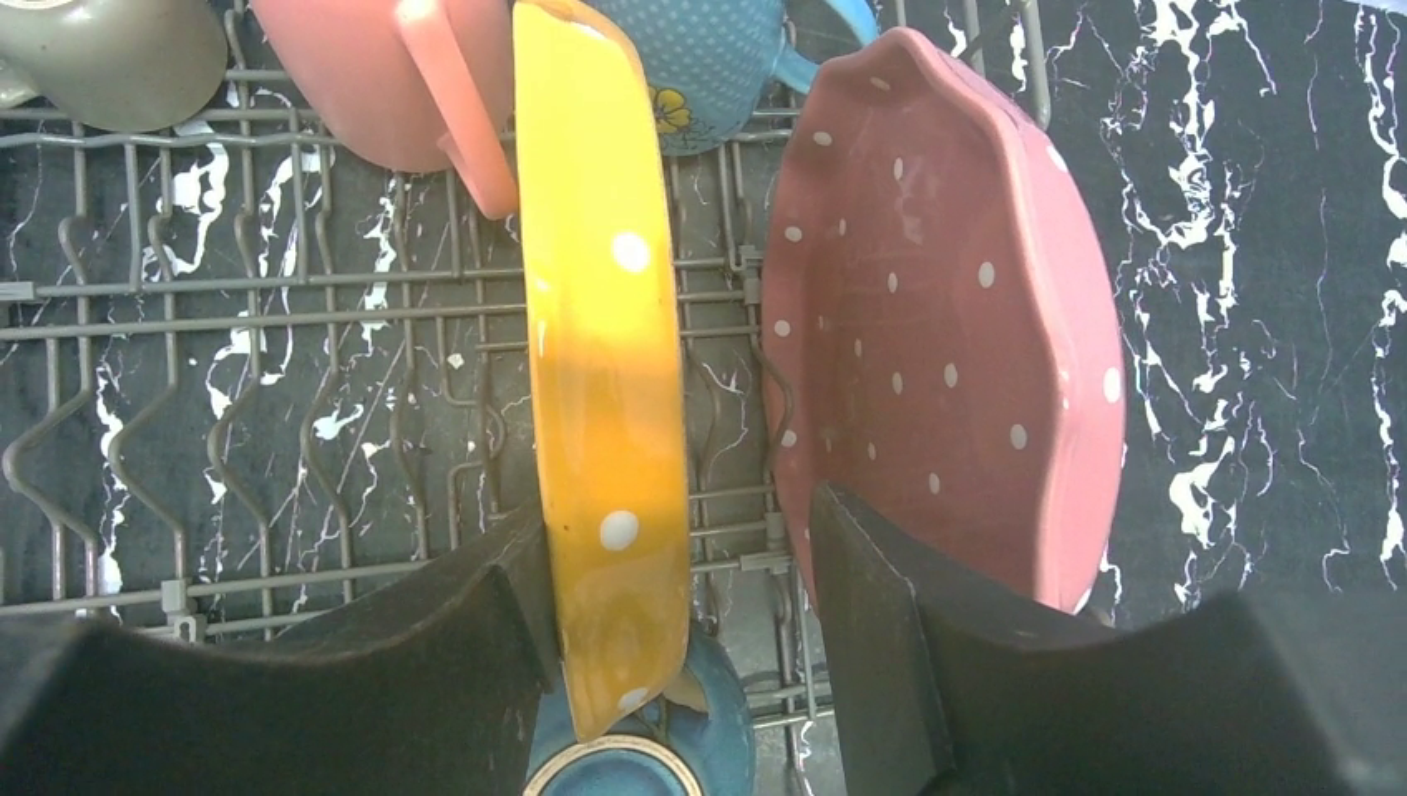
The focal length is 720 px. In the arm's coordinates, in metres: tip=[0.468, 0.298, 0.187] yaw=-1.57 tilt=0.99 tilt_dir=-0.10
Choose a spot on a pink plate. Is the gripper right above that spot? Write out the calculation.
Pink plate: pixel (939, 324)
Going straight down, the gripper lands at: (636, 493)
Gap right in the image ≈ 0.067 m
Gap up in the image ≈ 0.043 m
Image right, in the arm's axes = (cos(yaw), sin(yaw)) = (cos(-1.57), sin(-1.57)) = (0.001, -1.000)
Image up, in the arm's axes = (-sin(yaw), cos(yaw)) = (1.000, 0.001)
Move = gap right × image right + gap up × image up = 0.067 × (0.001, -1.000) + 0.043 × (1.000, 0.001) = (0.043, -0.067) m
New position = tip + move = (0.468, 0.298) + (0.043, -0.067) = (0.511, 0.231) m
Distance to move = √(0.043² + (-0.067)²) = 0.080 m
Lined up (within 0.02 m)? 0.080 ≥ 0.02, so no
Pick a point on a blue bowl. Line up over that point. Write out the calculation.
Blue bowl: pixel (676, 750)
Going straight down, the gripper lands at: (636, 493)
Gap right in the image ≈ 0.007 m
Gap up in the image ≈ -0.081 m
Image right, in the arm's axes = (cos(yaw), sin(yaw)) = (cos(-1.57), sin(-1.57)) = (0.001, -1.000)
Image up, in the arm's axes = (-sin(yaw), cos(yaw)) = (1.000, 0.001)
Move = gap right × image right + gap up × image up = 0.007 × (0.001, -1.000) + (-0.081) × (1.000, 0.001) = (-0.081, -0.007) m
New position = tip + move = (0.468, 0.298) + (-0.081, -0.007) = (0.387, 0.291) m
Distance to move = √((-0.081)² + (-0.007)²) = 0.081 m
Already lined up (within 0.02 m)? 0.081 ≥ 0.02, so no
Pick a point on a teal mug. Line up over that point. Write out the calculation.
Teal mug: pixel (710, 42)
Going straight down, the gripper lands at: (636, 493)
Gap right in the image ≈ 0.018 m
Gap up in the image ≈ 0.153 m
Image right, in the arm's axes = (cos(yaw), sin(yaw)) = (cos(-1.57), sin(-1.57)) = (0.001, -1.000)
Image up, in the arm's axes = (-sin(yaw), cos(yaw)) = (1.000, 0.001)
Move = gap right × image right + gap up × image up = 0.018 × (0.001, -1.000) + 0.153 × (1.000, 0.001) = (0.153, -0.018) m
New position = tip + move = (0.468, 0.298) + (0.153, -0.018) = (0.621, 0.280) m
Distance to move = √(0.153² + (-0.018)²) = 0.154 m
Already lined up (within 0.02 m)? 0.154 ≥ 0.02, so no
